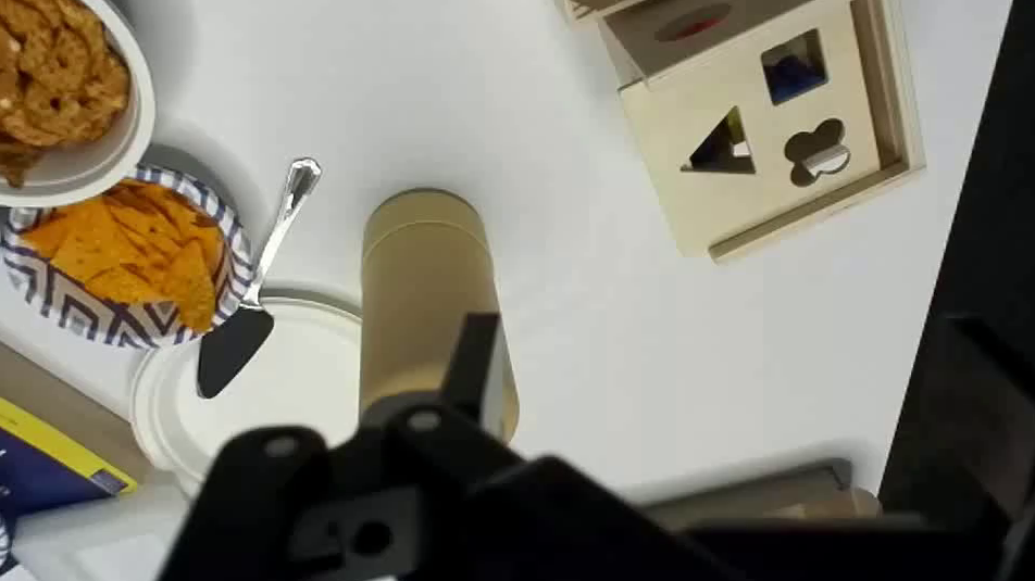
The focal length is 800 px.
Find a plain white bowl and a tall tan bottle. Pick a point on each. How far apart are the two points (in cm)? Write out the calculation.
Plain white bowl: at (73, 174), depth ≈ 48.1 cm
Tall tan bottle: at (426, 257), depth ≈ 51.5 cm
Difference across the image ≈ 21.3 cm
Depth difference = 51.5 - 48.1 = 3.4 cm
Total distance = √(difference across the image² + depth difference²) = √(21.3² + 3.4²) = 21.6 cm
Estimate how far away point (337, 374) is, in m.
0.659
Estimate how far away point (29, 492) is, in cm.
61.7
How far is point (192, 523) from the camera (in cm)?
9.2
